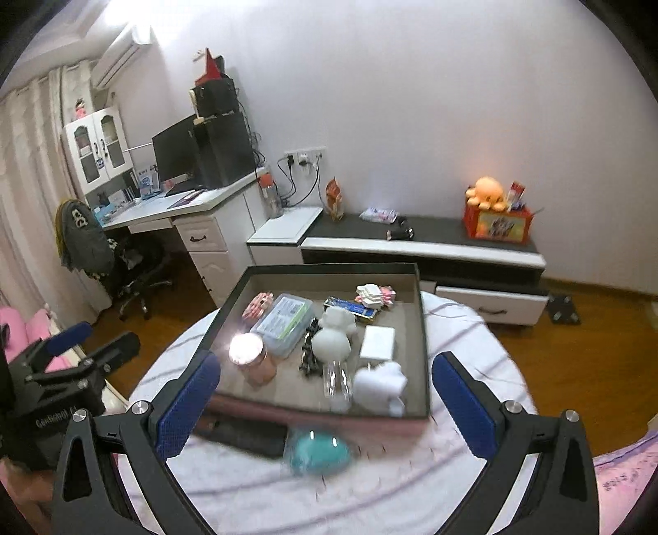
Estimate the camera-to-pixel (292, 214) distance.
About 143.6 cm.

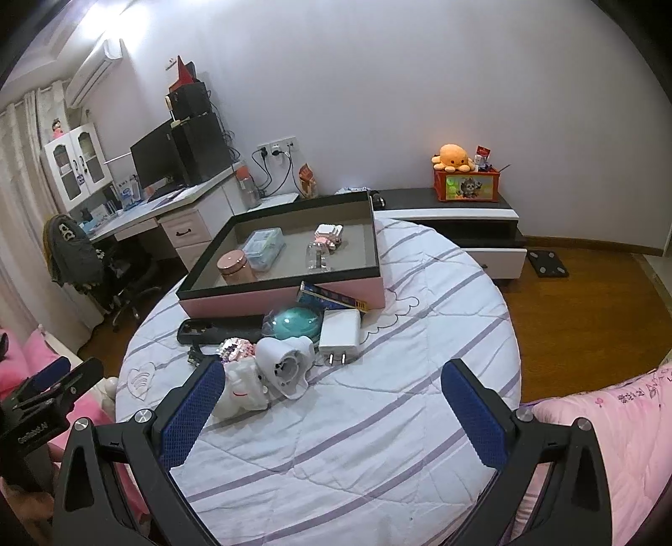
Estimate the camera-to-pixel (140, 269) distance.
About 165.5 cm.

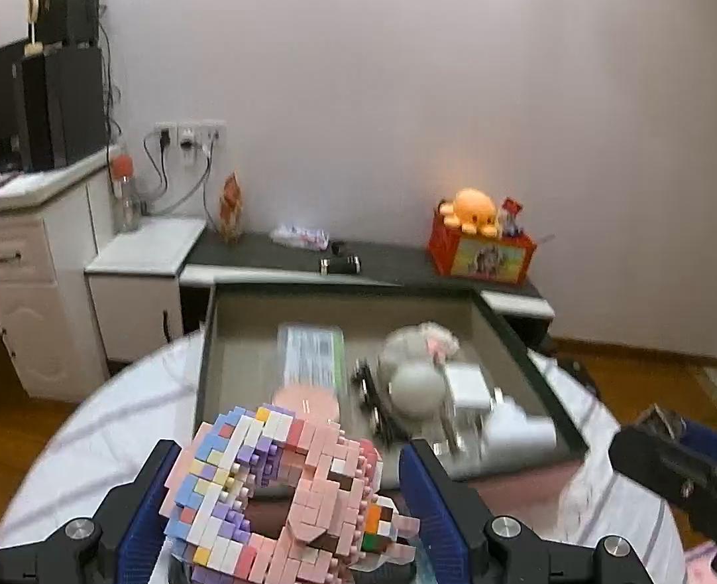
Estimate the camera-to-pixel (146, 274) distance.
About 104.6 cm.

